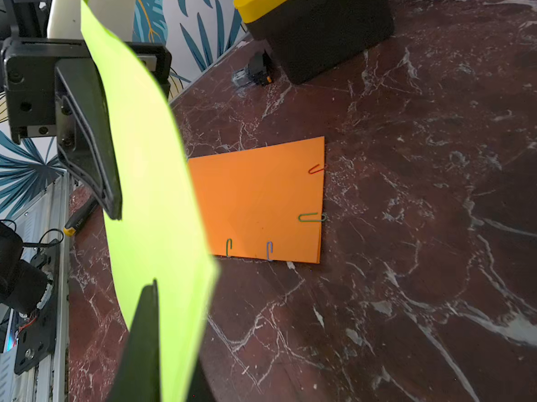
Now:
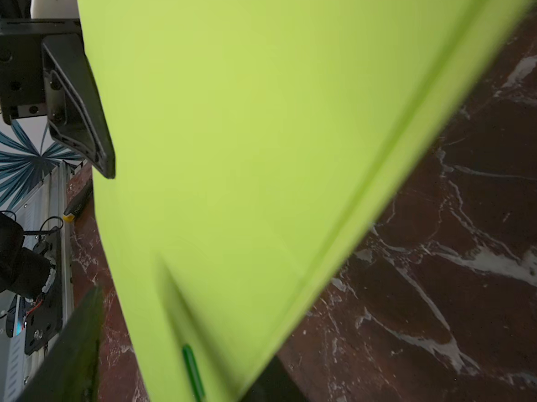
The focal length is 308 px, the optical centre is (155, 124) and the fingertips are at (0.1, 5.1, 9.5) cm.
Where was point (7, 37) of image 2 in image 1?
[21, 58]
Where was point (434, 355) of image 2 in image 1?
out of view
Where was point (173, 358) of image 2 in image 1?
out of view
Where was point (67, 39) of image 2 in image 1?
[81, 64]
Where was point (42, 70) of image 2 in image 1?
[53, 93]
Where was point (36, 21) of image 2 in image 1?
[52, 42]
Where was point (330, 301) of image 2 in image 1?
[344, 354]
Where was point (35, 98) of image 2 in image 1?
[45, 120]
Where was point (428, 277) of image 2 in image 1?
[455, 341]
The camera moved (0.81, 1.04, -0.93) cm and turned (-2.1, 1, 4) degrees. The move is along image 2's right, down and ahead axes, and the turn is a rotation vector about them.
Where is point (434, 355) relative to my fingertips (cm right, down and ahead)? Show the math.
Match in image 1: out of view, so can't triangulate
Estimated depth ≈ 20.8 cm
Right of the camera ≈ 18.9 cm
Down from the camera ≈ 14.6 cm
From the fingertips = (right, down, depth) - fingertips = (18.9, 14.6, 20.8) - (0.1, 5.1, 9.5) = (18.8, 9.5, 11.3) cm
Between the fingers? no
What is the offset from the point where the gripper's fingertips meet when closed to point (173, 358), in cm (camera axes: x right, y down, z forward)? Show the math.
Match in image 1: out of view, so can't triangulate
Estimated depth ≈ 9.2 cm
Right of the camera ≈ 0.5 cm
Down from the camera ≈ 6.5 cm
From the fingertips = (right, down, depth) - fingertips = (0.5, 6.5, 9.2) - (0.1, 5.1, 9.5) = (0.4, 1.4, -0.3) cm
Between the fingers? maybe
